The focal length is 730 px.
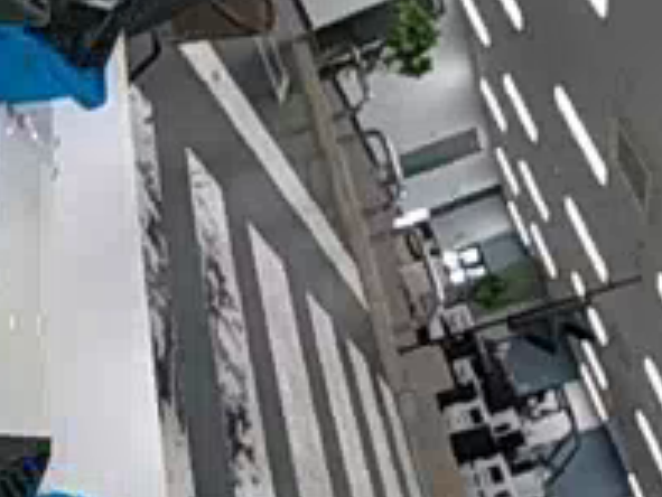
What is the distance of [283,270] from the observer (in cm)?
450.9

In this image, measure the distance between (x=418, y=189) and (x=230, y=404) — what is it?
6.302 m

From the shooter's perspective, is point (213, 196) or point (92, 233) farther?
point (213, 196)

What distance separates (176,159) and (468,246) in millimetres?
6102

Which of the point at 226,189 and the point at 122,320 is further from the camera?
the point at 226,189

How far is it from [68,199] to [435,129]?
27.109 feet

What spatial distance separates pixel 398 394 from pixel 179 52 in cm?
411.0

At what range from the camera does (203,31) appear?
2278mm

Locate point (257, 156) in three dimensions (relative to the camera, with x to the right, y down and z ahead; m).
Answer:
(-0.498, -0.622, 4.871)

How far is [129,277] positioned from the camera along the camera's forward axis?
0.671 meters

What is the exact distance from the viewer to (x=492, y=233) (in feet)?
29.218

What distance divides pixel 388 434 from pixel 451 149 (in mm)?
4037

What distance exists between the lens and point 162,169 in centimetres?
309.2

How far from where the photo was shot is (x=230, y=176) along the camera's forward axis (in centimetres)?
406.8

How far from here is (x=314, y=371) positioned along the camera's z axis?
168.34 inches

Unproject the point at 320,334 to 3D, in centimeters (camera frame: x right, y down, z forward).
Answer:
(-7.0, 55.7, 479.9)

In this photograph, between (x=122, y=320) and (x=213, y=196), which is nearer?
(x=122, y=320)

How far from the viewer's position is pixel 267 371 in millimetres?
3471

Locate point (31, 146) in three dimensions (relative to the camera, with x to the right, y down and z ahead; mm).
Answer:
(-244, -84, 586)

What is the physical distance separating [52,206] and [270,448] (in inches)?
106.61

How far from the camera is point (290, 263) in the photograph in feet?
15.482
